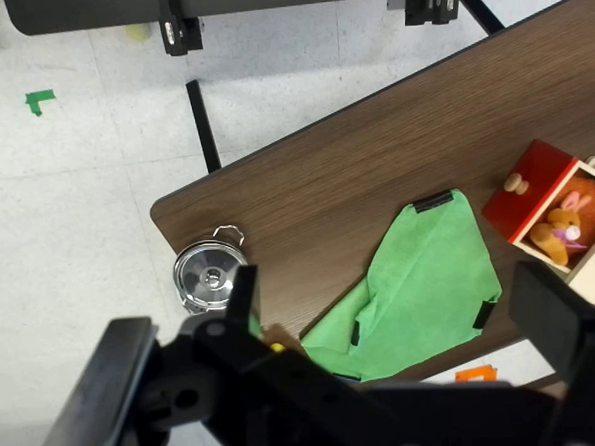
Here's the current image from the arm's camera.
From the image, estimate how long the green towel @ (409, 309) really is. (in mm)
316
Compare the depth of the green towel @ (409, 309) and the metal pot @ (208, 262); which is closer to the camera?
metal pot
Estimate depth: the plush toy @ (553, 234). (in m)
0.555
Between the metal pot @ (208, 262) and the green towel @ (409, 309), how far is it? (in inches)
12.5
